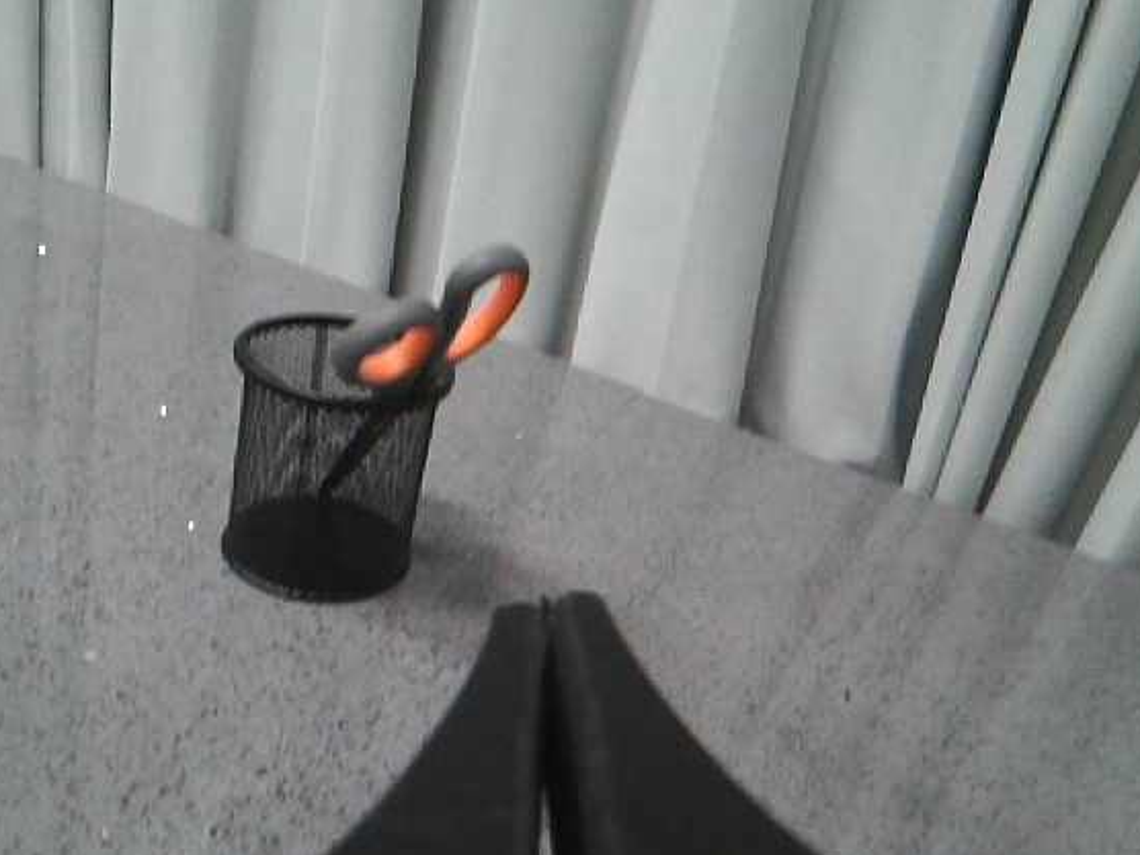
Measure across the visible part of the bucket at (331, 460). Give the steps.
Physical size: about 7.5 cm
Edges: (235, 452), (424, 464)
Apparent size = sqrt((424 - 235)^2 + (464 - 452)^2) = 189 px
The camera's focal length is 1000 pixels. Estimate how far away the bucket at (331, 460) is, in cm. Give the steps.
Depth = focal length * physical size / apparent size = 1000 * 7.5 / 189 = 39.7 cm
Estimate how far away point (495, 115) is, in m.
0.68
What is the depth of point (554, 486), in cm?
55.2
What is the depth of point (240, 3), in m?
0.77
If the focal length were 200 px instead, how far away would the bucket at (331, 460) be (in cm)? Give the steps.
Depth = focal length * physical size / apparent size = 200 * 7.5 / 189 = 7.9 cm
